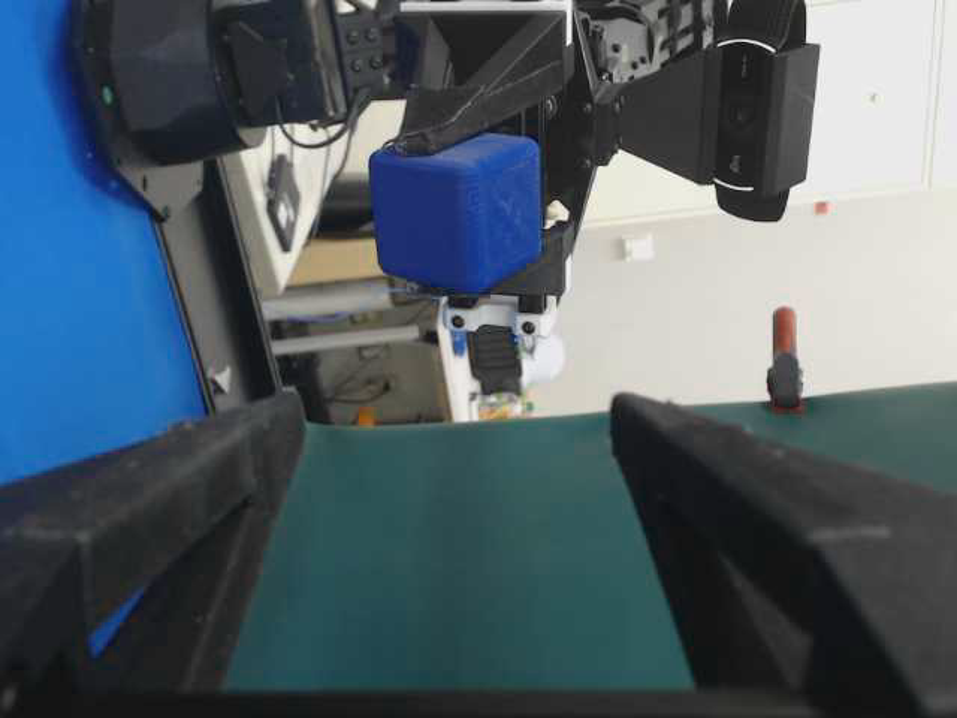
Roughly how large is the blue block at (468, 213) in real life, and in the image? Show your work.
True span ~ 5.3 cm
Endpoints: (376, 223), (540, 207)
Span in the image = sqrt((540 - 376)**2 + (223 - 207)**2) = 165 px
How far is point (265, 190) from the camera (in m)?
1.166
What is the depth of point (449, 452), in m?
0.934
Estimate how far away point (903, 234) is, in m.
3.052
